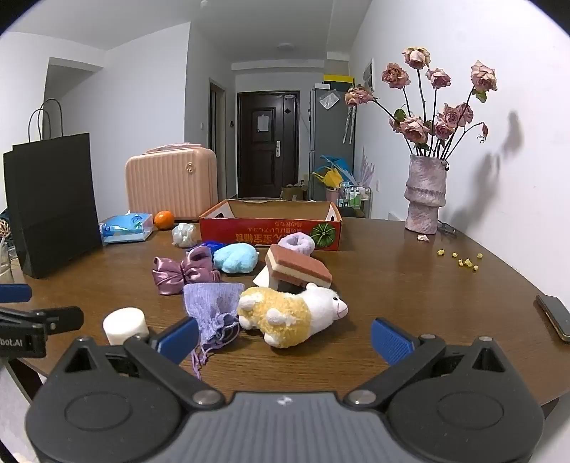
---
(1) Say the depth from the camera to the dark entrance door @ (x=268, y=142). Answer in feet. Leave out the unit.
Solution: 15.4
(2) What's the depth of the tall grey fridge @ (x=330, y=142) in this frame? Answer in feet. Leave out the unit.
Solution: 9.9
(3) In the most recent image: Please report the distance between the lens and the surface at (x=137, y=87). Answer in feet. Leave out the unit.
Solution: 7.9
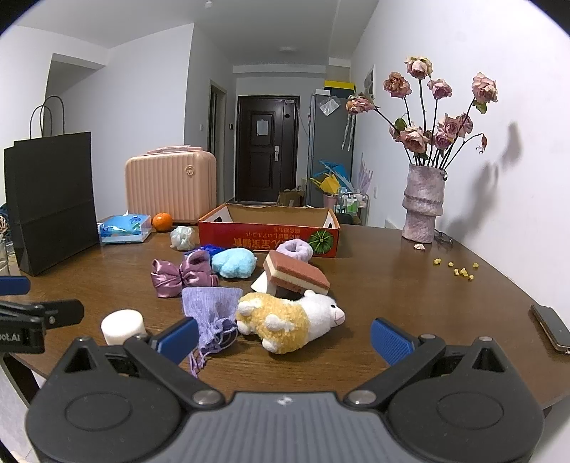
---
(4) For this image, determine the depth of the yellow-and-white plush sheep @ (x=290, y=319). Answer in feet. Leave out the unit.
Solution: 0.9
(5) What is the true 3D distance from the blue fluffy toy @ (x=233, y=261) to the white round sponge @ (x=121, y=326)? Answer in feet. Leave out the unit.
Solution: 0.8
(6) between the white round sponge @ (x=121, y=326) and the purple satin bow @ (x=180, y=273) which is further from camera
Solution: purple satin bow
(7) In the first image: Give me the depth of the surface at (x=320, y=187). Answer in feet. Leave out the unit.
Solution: 10.6
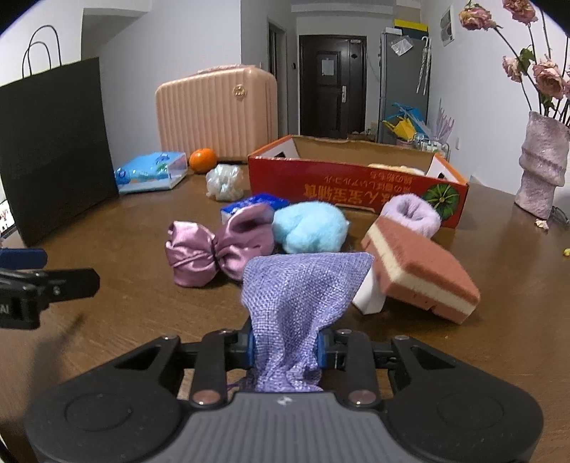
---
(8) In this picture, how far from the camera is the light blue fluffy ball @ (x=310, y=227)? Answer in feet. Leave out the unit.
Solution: 0.9
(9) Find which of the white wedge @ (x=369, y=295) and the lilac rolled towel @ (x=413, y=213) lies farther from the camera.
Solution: lilac rolled towel
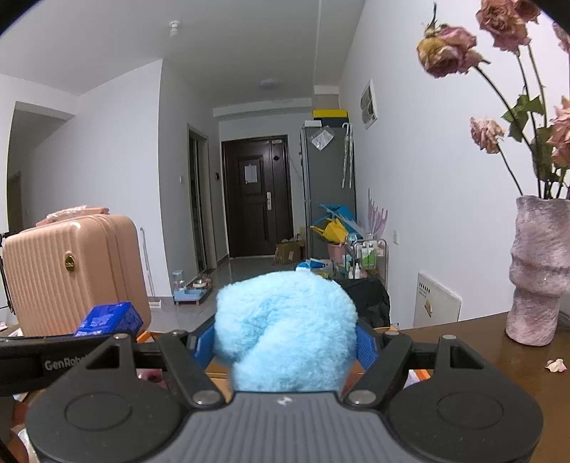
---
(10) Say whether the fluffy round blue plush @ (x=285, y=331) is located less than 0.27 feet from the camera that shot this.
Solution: no
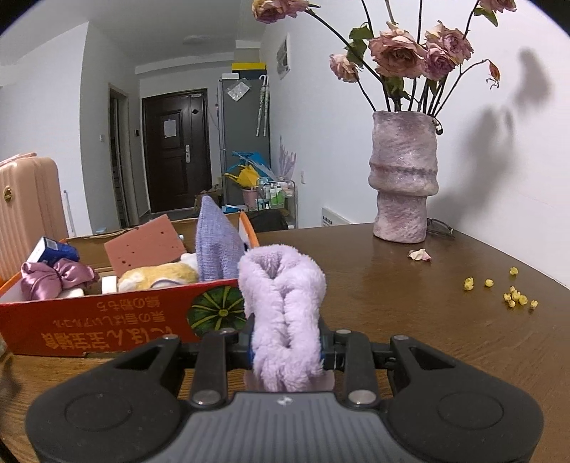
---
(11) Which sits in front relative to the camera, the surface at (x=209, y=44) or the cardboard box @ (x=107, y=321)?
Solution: cardboard box @ (x=107, y=321)
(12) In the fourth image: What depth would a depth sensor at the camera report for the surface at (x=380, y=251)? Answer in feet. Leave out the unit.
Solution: 5.8
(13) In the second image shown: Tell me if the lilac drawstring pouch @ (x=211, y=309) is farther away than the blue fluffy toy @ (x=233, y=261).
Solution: no
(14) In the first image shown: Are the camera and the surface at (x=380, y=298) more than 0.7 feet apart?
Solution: yes
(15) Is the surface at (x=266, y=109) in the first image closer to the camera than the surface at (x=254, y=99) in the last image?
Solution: no
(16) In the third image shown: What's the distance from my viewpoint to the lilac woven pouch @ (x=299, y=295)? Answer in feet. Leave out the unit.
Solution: 0.4
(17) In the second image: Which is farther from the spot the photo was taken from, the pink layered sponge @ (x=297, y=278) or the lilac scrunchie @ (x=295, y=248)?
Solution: lilac scrunchie
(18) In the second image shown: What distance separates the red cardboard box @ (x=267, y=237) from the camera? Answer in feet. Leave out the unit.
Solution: 2.0
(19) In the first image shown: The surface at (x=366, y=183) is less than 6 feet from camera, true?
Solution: no
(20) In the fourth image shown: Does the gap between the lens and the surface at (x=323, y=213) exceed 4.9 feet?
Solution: yes
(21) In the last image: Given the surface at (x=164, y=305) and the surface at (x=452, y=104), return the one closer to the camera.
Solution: surface at (x=164, y=305)
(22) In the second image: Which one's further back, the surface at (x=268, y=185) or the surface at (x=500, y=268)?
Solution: surface at (x=268, y=185)
